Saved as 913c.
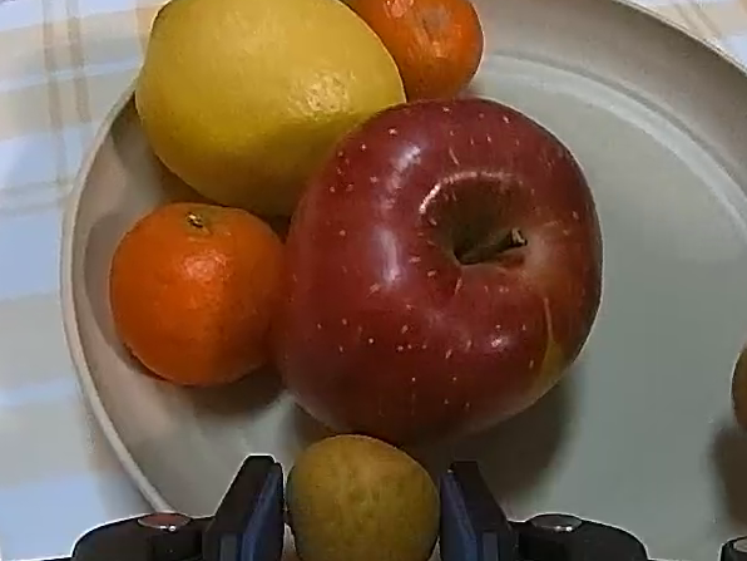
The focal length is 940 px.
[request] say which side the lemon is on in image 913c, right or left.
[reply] left
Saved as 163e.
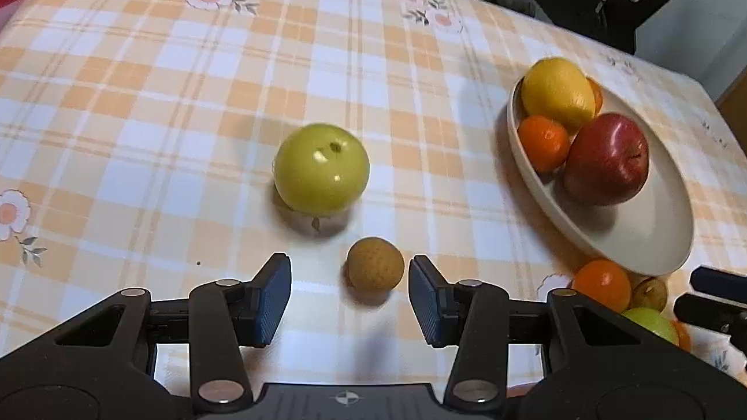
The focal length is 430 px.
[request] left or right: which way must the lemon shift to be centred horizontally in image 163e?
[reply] left
